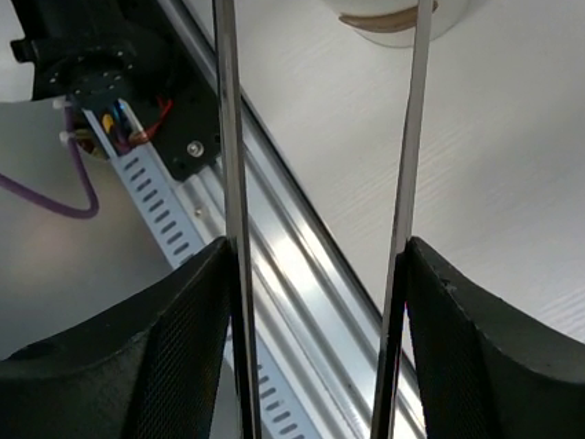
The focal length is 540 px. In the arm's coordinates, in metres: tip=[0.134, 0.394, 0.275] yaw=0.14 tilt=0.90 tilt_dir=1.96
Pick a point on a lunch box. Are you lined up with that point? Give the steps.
Lunch box: pixel (344, 2)
Going straight down, the gripper lands at: (424, 196)
Offset right in the picture ≈ -0.027 m
Offset up in the picture ≈ 0.107 m
Picture right, in the arm's axes = (cos(yaw), sin(yaw)) = (cos(0.14), sin(0.14)) = (0.990, 0.140)
Picture up, in the arm's axes = (-sin(yaw), cos(yaw)) = (-0.140, 0.990)
Move = offset right × picture right + offset up × picture up = -0.027 × (0.990, 0.140) + 0.107 × (-0.140, 0.990) = (-0.042, 0.102) m
Goal = tip + move = (0.134, 0.394) + (-0.042, 0.102) = (0.092, 0.496) m
Length of the move = √((-0.042)² + 0.102²) = 0.110 m
Lined up (within 0.02 m)? 0.110 ≥ 0.02, so no
